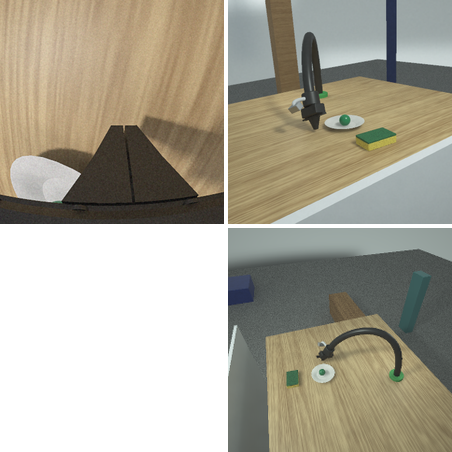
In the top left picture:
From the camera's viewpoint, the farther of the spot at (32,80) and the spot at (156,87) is the spot at (32,80).
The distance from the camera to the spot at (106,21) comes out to 89mm.
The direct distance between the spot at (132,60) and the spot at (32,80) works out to 76mm.
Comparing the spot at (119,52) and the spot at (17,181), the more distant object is the spot at (17,181).
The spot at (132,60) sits 93mm from the camera.
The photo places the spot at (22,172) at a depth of 156mm.
